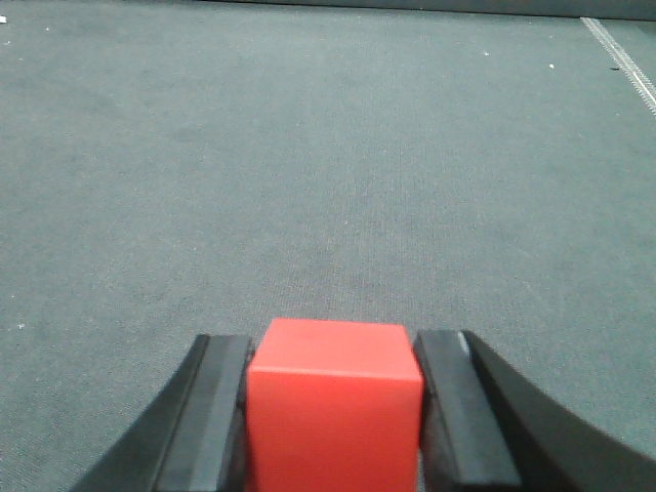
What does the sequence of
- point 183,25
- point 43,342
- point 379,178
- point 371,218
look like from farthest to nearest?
point 183,25, point 379,178, point 371,218, point 43,342

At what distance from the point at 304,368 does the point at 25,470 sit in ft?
0.987

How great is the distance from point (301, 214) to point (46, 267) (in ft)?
0.746

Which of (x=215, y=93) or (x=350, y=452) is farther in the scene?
(x=215, y=93)

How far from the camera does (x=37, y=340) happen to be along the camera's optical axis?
0.379 m

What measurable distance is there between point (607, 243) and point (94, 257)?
1.520 ft

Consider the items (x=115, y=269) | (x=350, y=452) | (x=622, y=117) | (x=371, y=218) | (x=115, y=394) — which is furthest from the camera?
(x=622, y=117)

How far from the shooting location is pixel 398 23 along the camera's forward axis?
876mm

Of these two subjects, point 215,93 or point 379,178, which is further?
point 215,93

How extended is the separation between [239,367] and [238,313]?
31.4 cm

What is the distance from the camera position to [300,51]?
786 millimetres

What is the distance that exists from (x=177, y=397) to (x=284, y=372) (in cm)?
1.9

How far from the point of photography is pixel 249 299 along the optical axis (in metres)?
0.415

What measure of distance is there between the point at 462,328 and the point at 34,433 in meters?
0.305

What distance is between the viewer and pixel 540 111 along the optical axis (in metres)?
0.660

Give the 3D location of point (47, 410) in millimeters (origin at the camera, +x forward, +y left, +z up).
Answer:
(338, 185, -120)

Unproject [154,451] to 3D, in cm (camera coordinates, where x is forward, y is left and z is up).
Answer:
(7.5, 2.5, -3.3)

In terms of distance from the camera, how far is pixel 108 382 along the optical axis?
35.4 cm

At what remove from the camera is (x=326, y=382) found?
0.096m

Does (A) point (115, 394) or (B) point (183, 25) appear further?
(B) point (183, 25)

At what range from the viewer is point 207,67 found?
2.433ft

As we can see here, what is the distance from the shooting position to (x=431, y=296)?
0.420 meters

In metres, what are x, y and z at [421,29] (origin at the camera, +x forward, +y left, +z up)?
(0.857, -0.159, 0.337)
